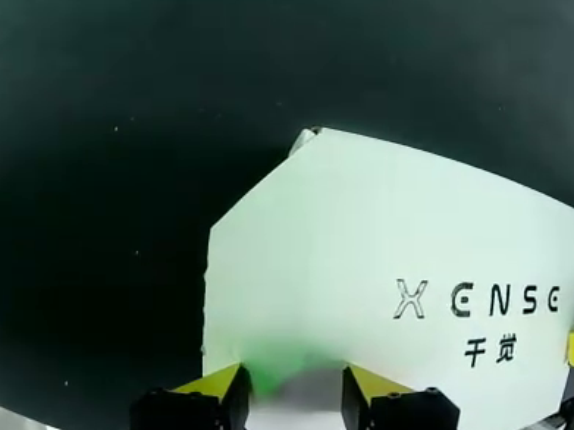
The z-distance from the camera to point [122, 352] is 13.3 cm.
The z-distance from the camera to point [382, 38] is 16.0 cm.
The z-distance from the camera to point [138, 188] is 13.8 cm.
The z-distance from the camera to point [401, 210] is 11.1 cm.
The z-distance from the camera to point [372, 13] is 16.0 cm.
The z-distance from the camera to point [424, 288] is 10.9 cm.
